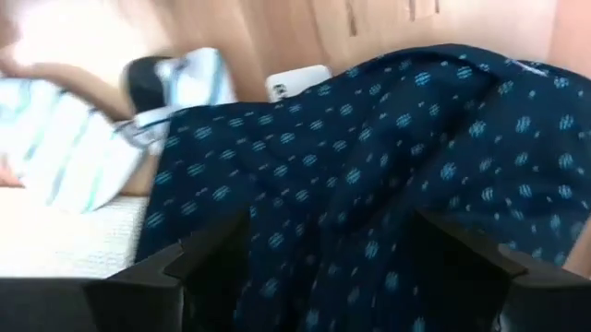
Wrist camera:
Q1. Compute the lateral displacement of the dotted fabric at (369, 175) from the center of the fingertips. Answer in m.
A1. Right by 0.018 m.

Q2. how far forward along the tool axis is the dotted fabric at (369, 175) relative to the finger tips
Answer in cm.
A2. 1.6 cm.

